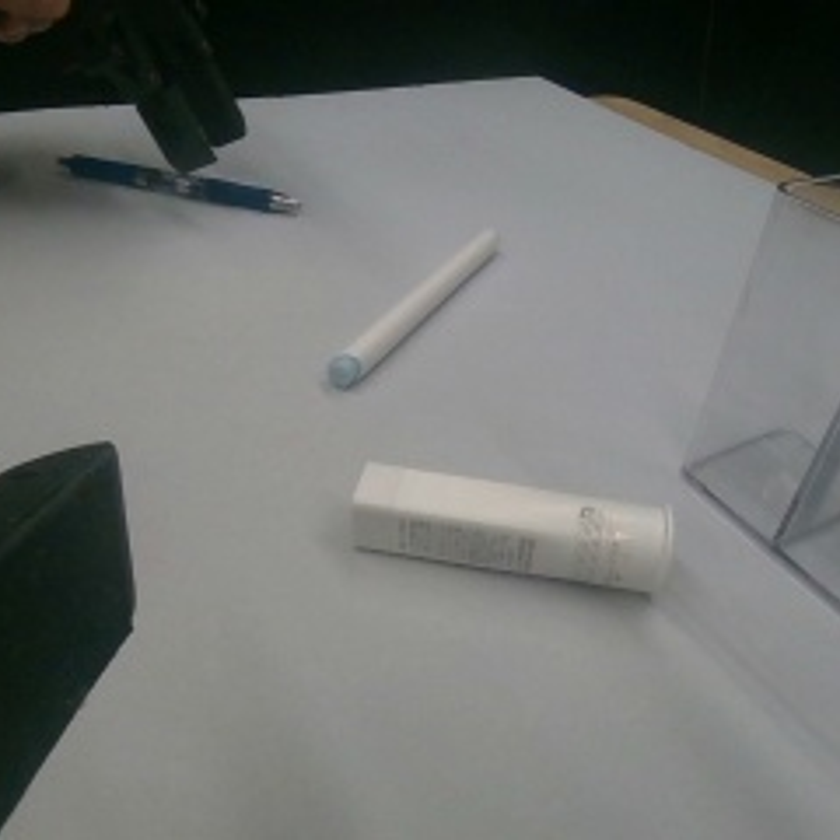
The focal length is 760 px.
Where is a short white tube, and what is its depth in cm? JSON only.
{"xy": [512, 530], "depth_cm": 20.9}
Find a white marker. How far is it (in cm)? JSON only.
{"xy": [355, 362], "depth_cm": 28.6}
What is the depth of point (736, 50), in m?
1.375
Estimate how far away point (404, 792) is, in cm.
16.9
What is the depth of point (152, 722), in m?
0.178
